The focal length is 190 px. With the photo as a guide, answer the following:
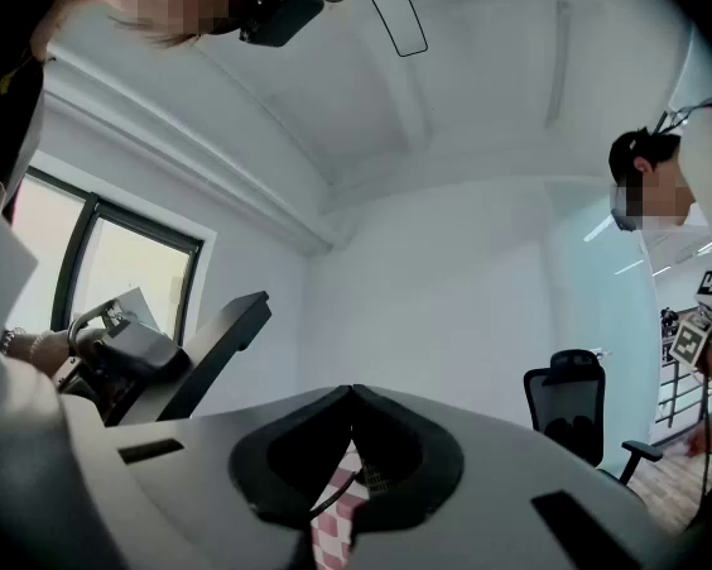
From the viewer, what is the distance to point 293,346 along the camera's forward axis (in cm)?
190.7

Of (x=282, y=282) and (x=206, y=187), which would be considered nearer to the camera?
(x=206, y=187)

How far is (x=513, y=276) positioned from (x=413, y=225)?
0.969m

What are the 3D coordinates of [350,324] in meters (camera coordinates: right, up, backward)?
(-0.052, -0.366, -1.755)

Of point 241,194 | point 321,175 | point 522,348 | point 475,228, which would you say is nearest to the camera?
point 522,348

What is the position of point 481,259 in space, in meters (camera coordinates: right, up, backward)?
(1.015, 0.205, -1.385)

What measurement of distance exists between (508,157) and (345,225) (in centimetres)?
198.6

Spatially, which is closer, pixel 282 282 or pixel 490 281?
pixel 490 281

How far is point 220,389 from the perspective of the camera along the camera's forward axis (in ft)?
3.923

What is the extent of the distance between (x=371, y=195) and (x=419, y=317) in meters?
1.506

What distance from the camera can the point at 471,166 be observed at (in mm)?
1676

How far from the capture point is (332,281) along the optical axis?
6.522 feet

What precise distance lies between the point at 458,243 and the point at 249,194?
5.840ft

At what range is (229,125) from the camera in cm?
142.6

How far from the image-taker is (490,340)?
1.207m

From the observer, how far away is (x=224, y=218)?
143.3 cm

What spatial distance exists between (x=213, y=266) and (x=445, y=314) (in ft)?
6.205

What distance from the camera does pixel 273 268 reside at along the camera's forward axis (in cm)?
183.9

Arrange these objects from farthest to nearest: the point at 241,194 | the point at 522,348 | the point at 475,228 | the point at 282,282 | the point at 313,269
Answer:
the point at 313,269 > the point at 282,282 > the point at 475,228 > the point at 241,194 > the point at 522,348

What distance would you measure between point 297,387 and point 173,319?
1.350 metres

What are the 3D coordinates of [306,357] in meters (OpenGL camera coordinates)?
(-0.518, -0.752, -1.877)

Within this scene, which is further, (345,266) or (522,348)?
(345,266)

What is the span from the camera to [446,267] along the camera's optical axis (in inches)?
59.18
